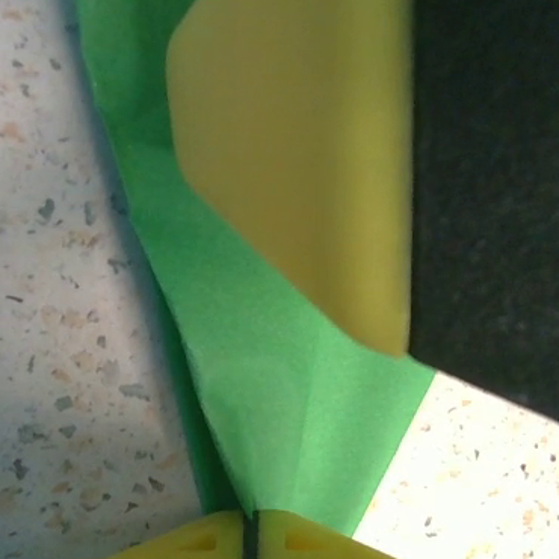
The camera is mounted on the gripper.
Q: Exercise: find the lateral displacement from the fingertips to the thin bright green paper sheet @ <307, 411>. [centimetres]
A: 0.9 centimeters right
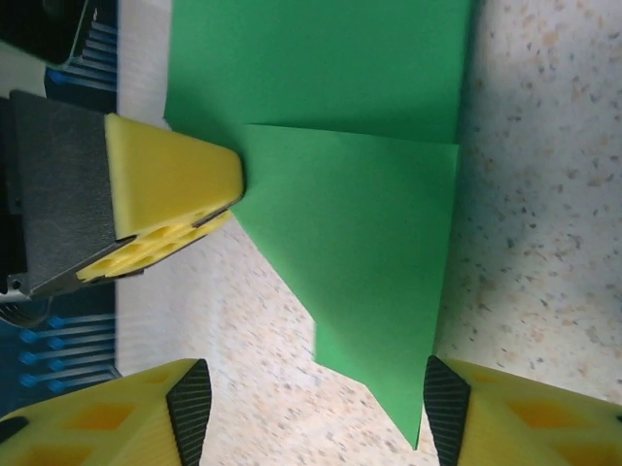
Q: Exercise: find the lateral displacement from the fingertips to the green paper @ <351, 225>. [centimetres]
A: 1.1 centimeters right
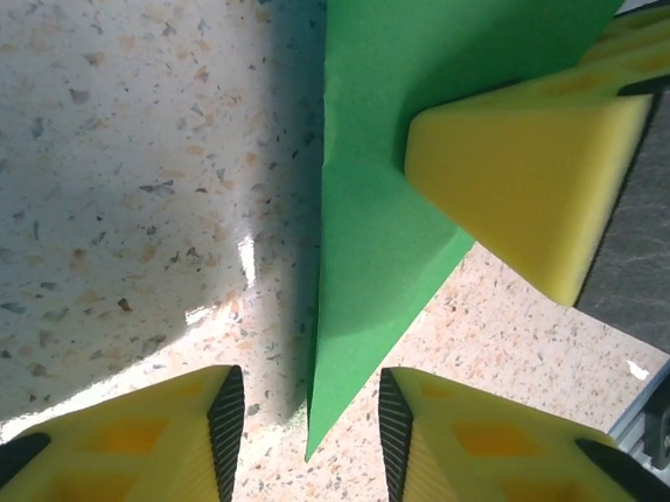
Q: Exercise: find the lateral displacement from the fingertips to the thin bright green paper sheet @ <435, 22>. [centimetres]
A: 2.3 centimeters right
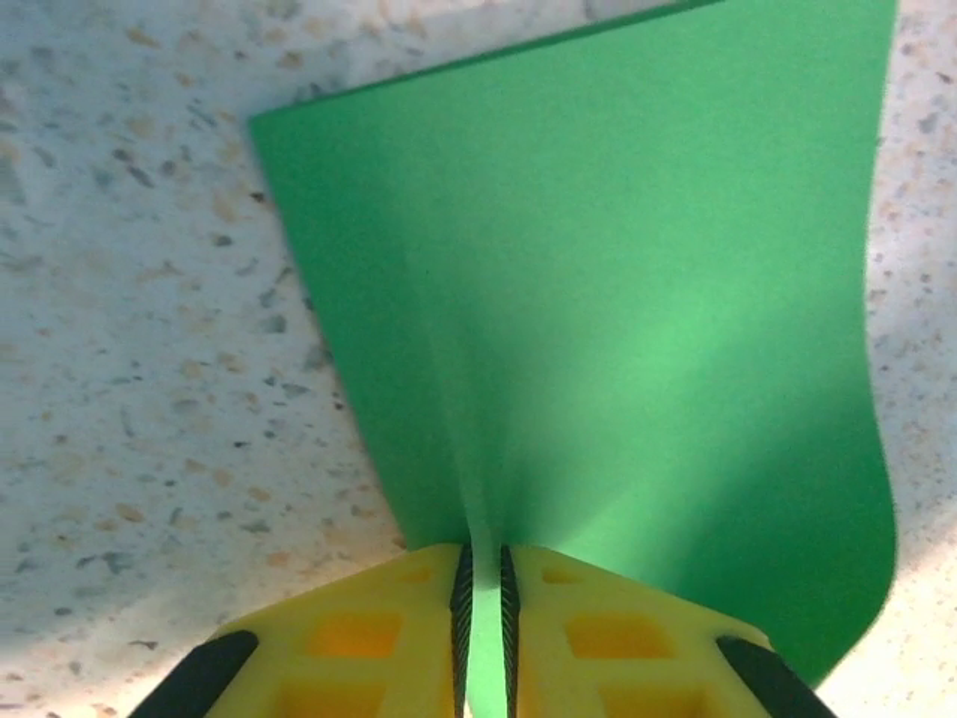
Q: Exercise: find the lateral displacement from the fingertips to the thin bright green paper sheet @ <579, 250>. [centimetres]
A: 1.2 centimeters right
